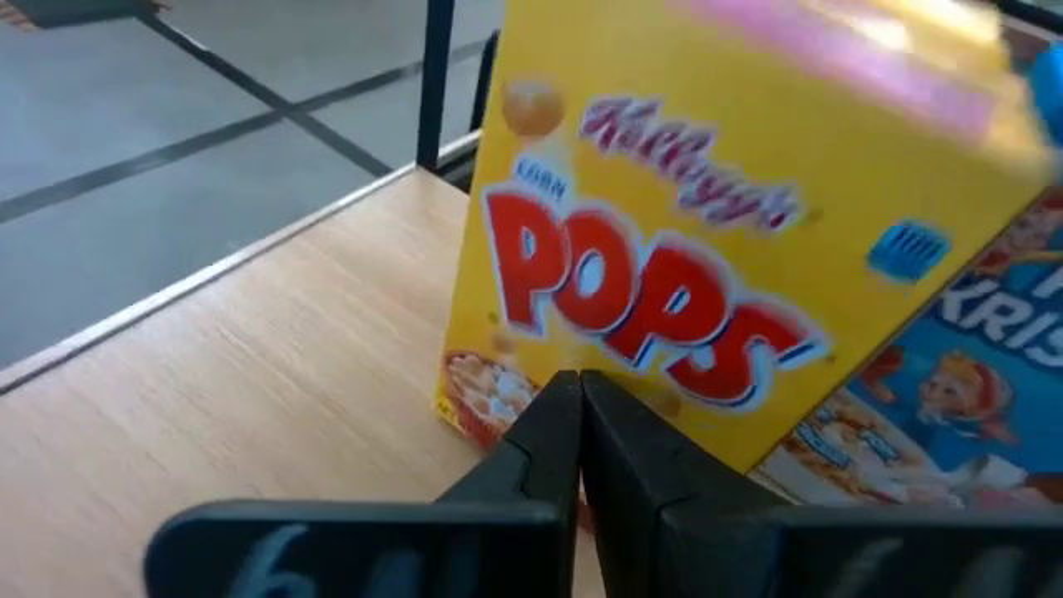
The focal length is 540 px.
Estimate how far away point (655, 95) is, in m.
0.072
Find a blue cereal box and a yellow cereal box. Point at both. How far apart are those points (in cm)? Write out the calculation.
Blue cereal box: at (935, 432), depth ≈ 12.5 cm
Yellow cereal box: at (751, 180), depth ≈ 7.0 cm
Difference in the image plane ≈ 8.0 cm
Depth difference = 12.5 - 7.0 = 5.5 cm
Total distance = √(difference in the image plane² + depth difference²) = √(8.0² + 5.5²) = 9.7 cm
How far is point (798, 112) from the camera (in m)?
0.063
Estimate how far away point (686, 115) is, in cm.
7.1
